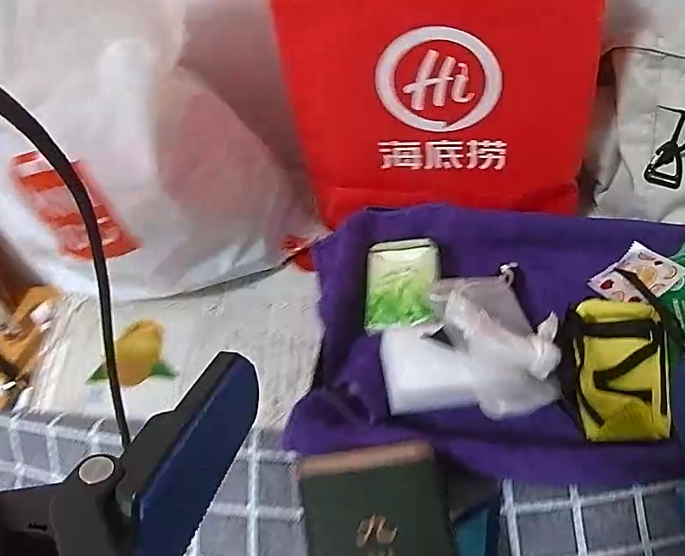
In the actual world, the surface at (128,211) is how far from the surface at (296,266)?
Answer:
16.6 cm.
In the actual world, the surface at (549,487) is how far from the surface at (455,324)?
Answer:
12.7 cm.
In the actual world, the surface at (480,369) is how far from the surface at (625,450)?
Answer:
10.7 cm.
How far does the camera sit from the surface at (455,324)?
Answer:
31.7 cm.
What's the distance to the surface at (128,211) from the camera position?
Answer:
34.6 cm.
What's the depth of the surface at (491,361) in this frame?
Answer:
31.6 cm.
